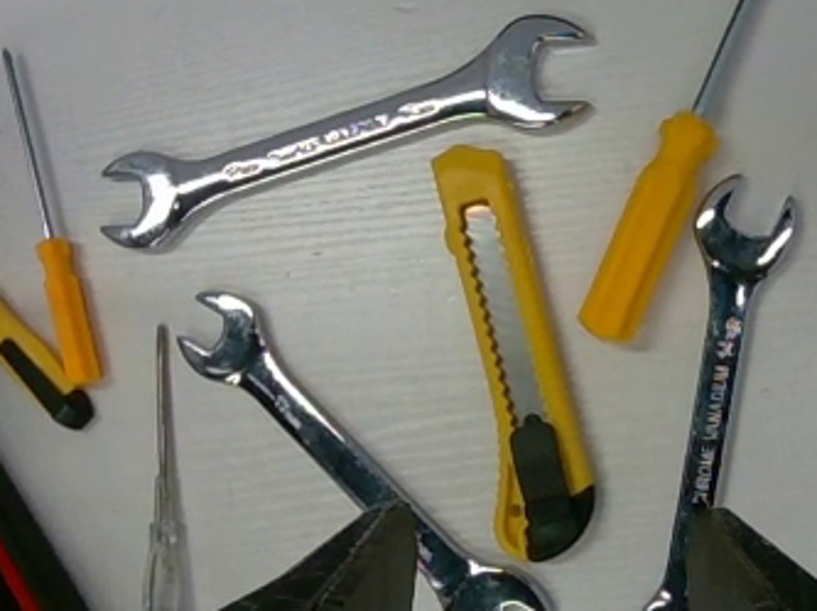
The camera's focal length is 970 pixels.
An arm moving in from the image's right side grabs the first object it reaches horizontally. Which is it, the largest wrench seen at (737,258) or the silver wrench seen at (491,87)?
The largest wrench

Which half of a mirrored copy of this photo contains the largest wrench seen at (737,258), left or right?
Left

